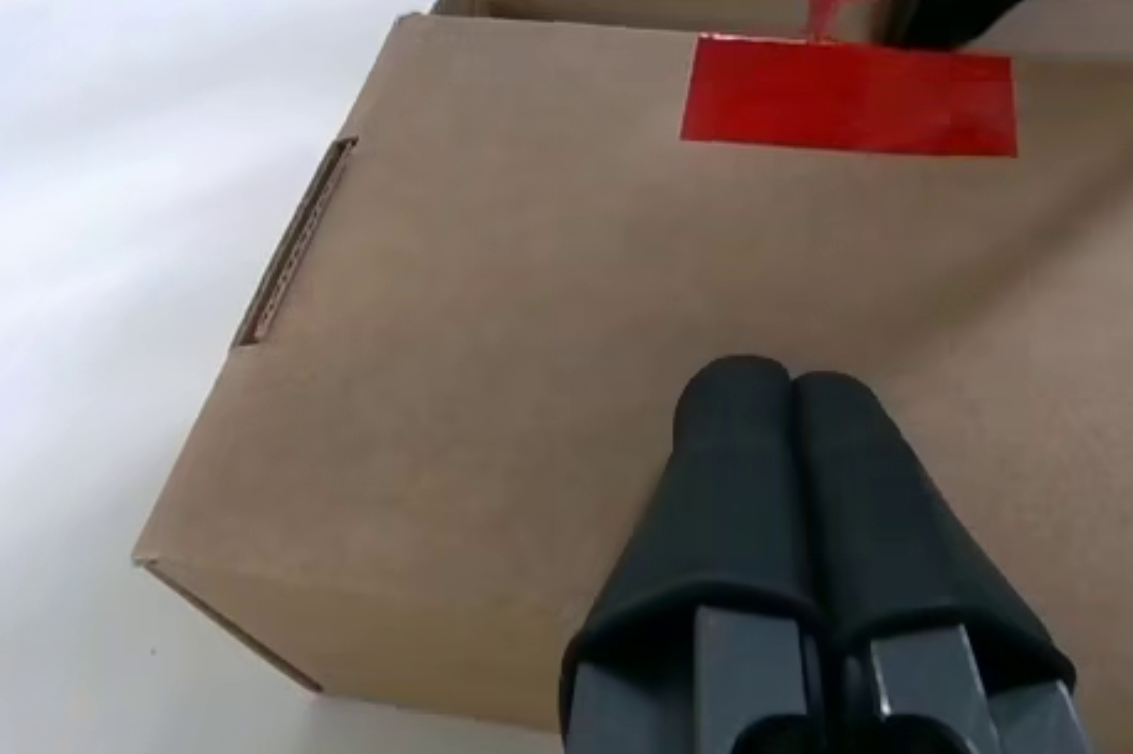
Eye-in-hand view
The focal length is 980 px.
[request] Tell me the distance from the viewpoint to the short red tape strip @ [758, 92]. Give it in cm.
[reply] I'd estimate 14 cm.
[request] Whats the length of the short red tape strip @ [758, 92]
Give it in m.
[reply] About 0.05 m.
